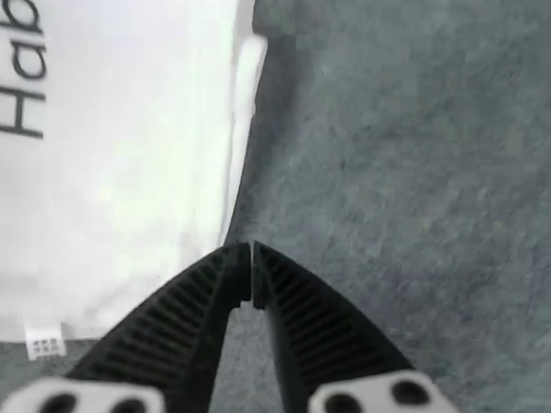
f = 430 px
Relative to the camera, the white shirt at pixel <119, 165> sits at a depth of 7 inches.
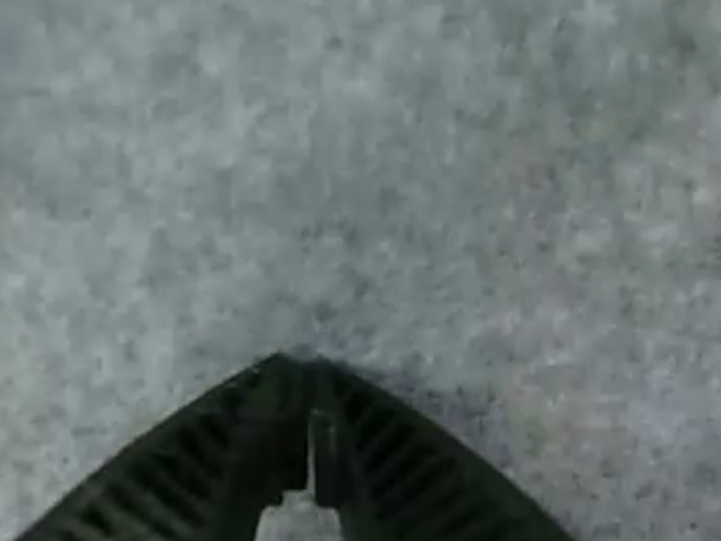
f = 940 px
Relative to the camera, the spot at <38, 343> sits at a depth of 5 inches.
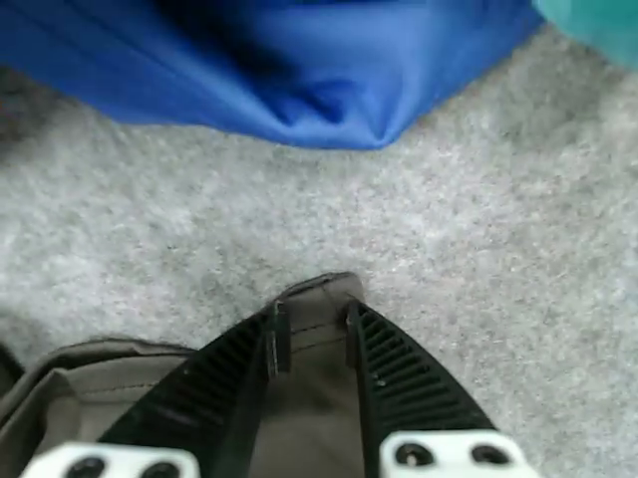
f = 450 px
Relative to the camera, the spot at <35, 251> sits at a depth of 5 inches.
